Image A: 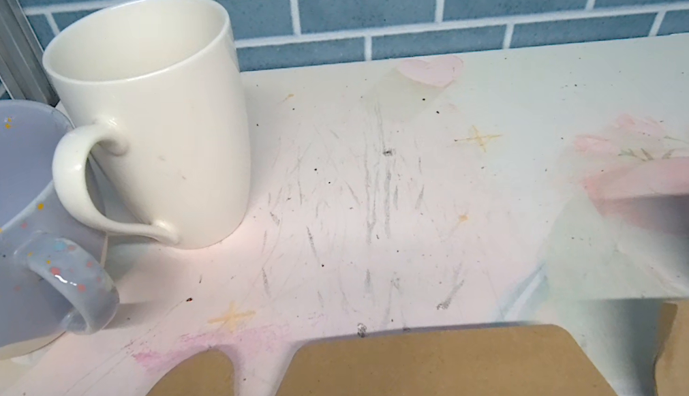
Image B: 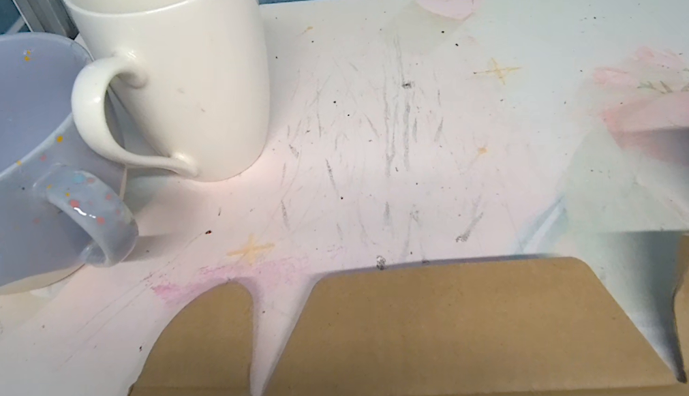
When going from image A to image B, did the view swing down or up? down
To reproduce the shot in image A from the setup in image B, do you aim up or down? up
